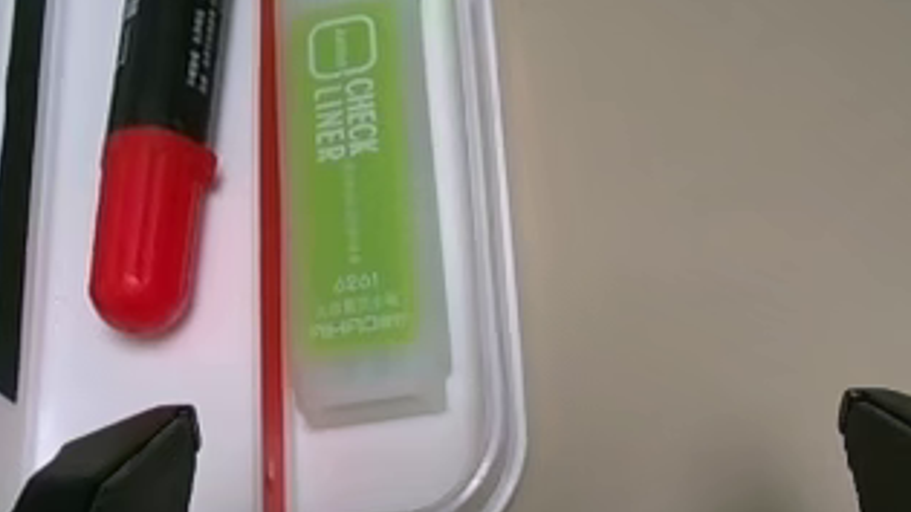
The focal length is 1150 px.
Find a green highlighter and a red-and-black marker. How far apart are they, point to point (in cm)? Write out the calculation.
Green highlighter: pixel (368, 316), depth ~ 17.6 cm
Red-and-black marker: pixel (157, 151), depth ~ 19.5 cm
Difference across the image ~ 4.7 cm
Depth difference = 19.5 - 17.6 = 1.9 cm
Straight-line distance = sqrt(difference across the image**2 + depth difference**2) = sqrt(4.7**2 + 1.9**2) = 5.1 cm
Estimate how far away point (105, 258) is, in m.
0.191
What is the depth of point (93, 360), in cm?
19.4
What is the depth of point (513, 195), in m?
0.193
